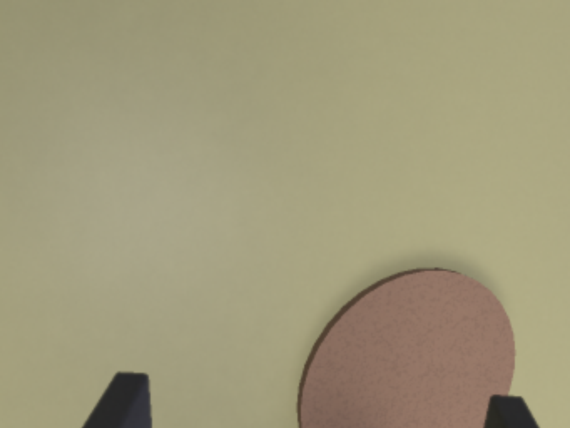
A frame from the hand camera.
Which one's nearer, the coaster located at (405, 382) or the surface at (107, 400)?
the surface at (107, 400)
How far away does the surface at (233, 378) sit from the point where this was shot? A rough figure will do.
19 cm
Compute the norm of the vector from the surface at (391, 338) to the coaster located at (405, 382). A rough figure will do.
2 cm
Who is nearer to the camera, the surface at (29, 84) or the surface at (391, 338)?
the surface at (29, 84)
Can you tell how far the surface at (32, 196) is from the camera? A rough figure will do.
16 cm
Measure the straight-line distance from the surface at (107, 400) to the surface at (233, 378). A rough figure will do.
9 cm
